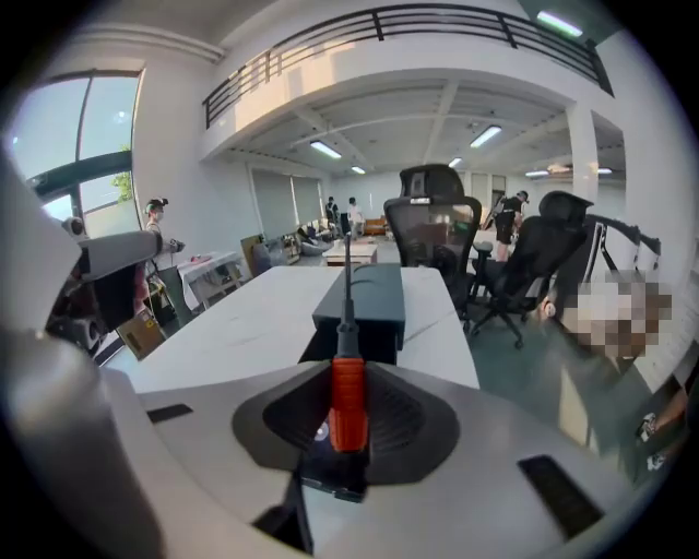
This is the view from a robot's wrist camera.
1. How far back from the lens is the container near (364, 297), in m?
0.31
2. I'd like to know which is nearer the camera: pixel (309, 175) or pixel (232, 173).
pixel (232, 173)
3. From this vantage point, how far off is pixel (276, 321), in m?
0.38
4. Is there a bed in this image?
no
